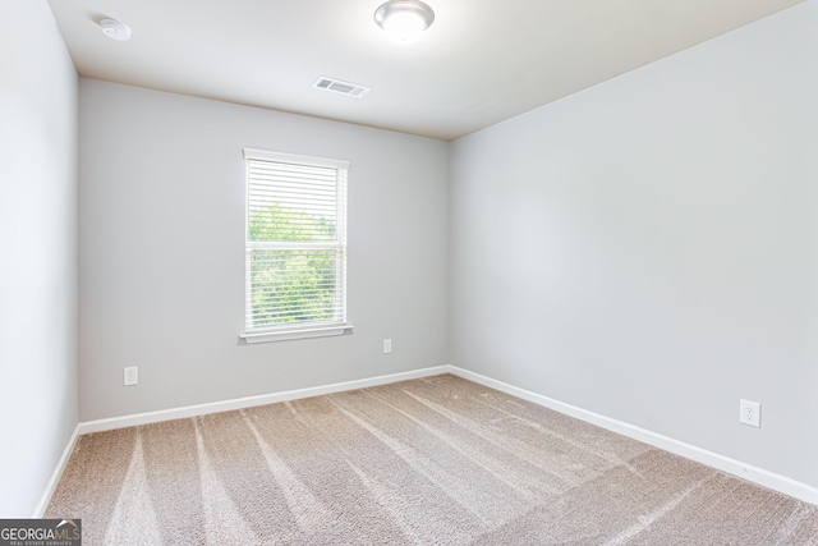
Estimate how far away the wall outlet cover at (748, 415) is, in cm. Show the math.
Opposite edges: (750, 400), (750, 426)
Real size ≈ 14.2 cm
Size in the image = 426 − 400 = 26 px
Focal length ≈ 430 px
Distance from the camera = focal length × real size ÷ size in the image = 430 × 14.2 ÷ 26 = 234.8 cm
